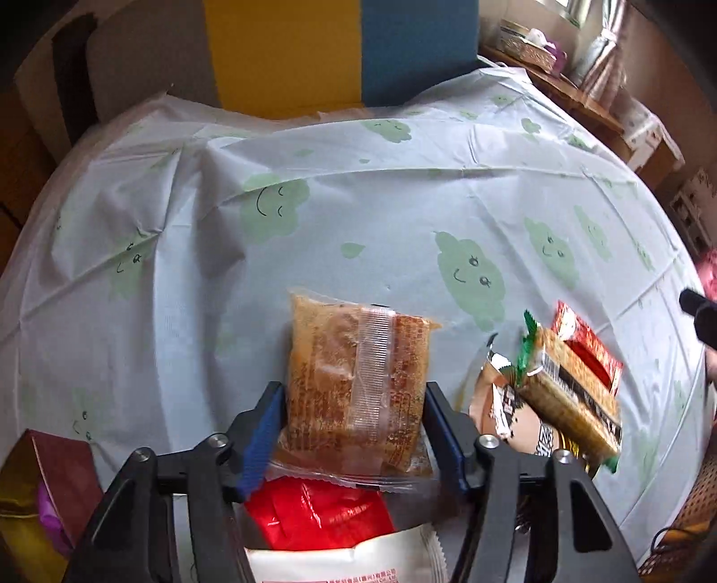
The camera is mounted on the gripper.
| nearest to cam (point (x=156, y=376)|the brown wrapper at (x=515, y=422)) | the brown wrapper at (x=515, y=422) |
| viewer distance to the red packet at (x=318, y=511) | 92 mm |
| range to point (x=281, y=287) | 143 mm |
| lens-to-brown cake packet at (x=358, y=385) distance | 103 mm |
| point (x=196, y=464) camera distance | 60 mm |
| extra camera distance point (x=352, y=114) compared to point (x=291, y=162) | 363 mm |
